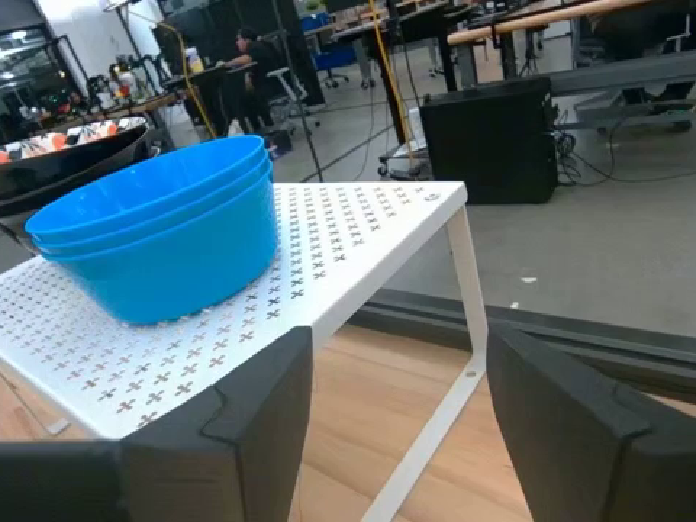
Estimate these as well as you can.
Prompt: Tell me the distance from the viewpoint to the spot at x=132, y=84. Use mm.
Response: Roughly 5004mm.

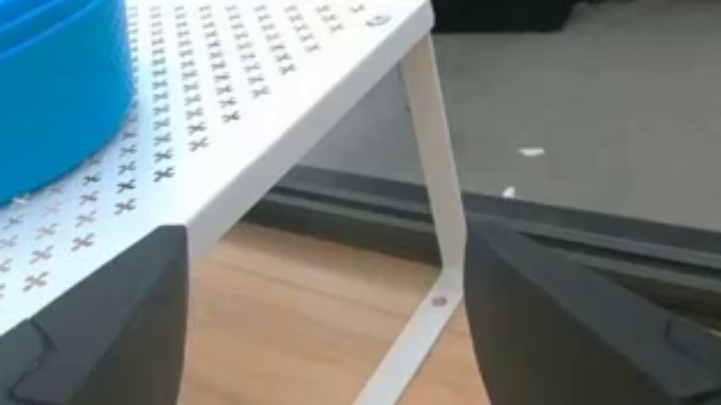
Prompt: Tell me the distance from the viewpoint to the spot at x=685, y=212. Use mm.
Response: Roughly 1775mm.

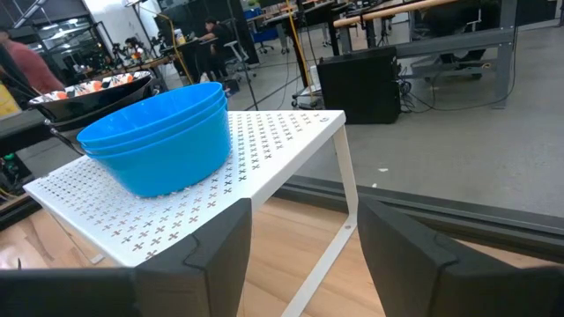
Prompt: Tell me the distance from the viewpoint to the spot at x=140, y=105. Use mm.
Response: Roughly 277mm.

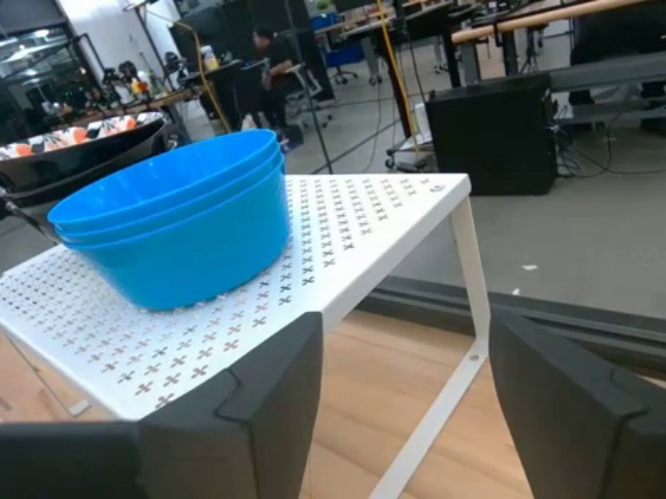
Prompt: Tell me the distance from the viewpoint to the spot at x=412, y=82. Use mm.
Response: Roughly 5027mm.

